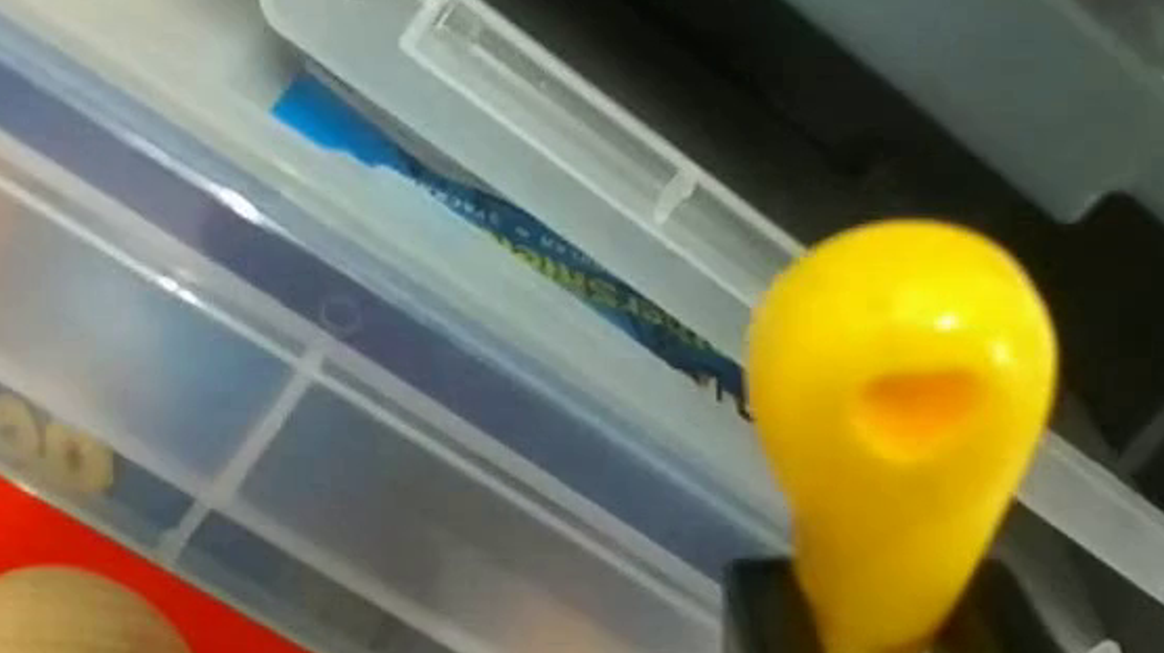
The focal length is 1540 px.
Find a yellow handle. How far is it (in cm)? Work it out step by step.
Pixel: (899, 338)
Edge pixels: (778, 475), (1051, 399)
Apparent size = √((1051 - 778)² + (475 - 399)²) = 283 px
Real size ≈ 2.7 cm
Depth = focal length × real size / apparent size = 1540 × 2.7 / 283 = 14.7 cm
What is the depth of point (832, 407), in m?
0.14
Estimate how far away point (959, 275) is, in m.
0.14
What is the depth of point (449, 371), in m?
0.24
